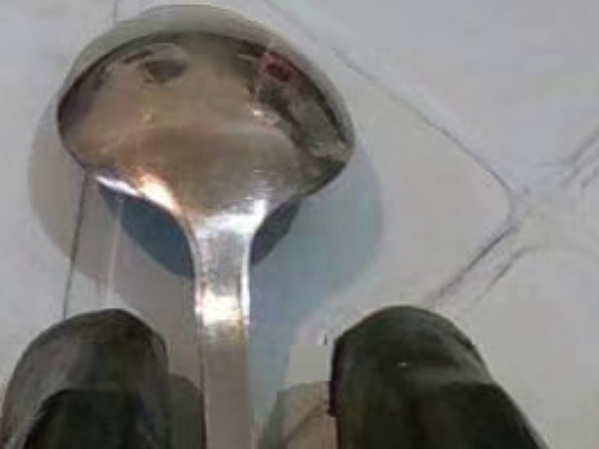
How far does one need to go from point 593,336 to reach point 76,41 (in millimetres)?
98

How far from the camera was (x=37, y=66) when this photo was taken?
0.503ft

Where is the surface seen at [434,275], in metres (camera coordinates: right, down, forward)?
(0.019, 0.007, 0.135)

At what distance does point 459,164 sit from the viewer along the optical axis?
15.5 cm

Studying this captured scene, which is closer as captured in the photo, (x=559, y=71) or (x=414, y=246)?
(x=414, y=246)

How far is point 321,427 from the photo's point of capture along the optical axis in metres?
0.111

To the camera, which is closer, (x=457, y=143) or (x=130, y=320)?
(x=130, y=320)

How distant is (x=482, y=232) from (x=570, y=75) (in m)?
0.051

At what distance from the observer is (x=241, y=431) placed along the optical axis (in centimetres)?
10.7

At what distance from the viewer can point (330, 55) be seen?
0.560ft

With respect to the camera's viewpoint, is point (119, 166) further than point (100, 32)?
No

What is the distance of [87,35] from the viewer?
162 millimetres

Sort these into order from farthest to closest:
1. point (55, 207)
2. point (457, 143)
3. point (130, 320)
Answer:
point (457, 143), point (55, 207), point (130, 320)

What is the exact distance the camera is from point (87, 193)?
0.133 meters

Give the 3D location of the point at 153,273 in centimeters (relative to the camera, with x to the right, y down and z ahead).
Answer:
(-2.1, 0.7, 12.7)

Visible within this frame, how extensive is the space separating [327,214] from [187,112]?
0.026 metres

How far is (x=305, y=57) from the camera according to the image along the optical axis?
0.155m

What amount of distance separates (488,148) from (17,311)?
84 mm

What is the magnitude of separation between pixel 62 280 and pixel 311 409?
3.8cm

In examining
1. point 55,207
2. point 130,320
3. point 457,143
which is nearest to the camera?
point 130,320

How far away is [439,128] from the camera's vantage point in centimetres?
16.1

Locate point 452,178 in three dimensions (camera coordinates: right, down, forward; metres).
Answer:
(0.024, -0.007, 0.152)

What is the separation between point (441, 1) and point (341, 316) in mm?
91
